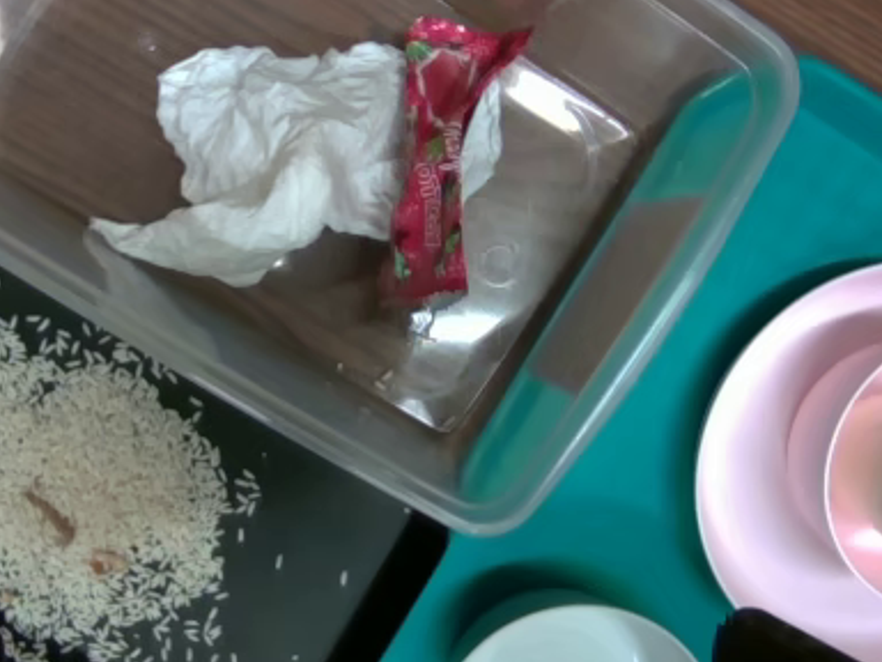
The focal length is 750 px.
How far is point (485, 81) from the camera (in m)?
0.289
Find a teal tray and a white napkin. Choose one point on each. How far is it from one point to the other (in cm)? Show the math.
Teal tray: pixel (876, 191), depth: about 32.8 cm
White napkin: pixel (283, 127), depth: about 28.6 cm
Gap in the image plane: about 25.9 cm
Depth gap = 32.8 - 28.6 = 4.2 cm
Straight-line distance = sqrt(gap in the image plane^2 + depth gap^2) = sqrt(25.9^2 + 4.2^2) = 26.2 cm
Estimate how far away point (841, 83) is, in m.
0.310
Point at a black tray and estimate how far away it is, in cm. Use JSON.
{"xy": [329, 522], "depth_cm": 34.3}
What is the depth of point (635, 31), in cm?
29.1
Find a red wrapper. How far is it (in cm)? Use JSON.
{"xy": [458, 54], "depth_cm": 29.4}
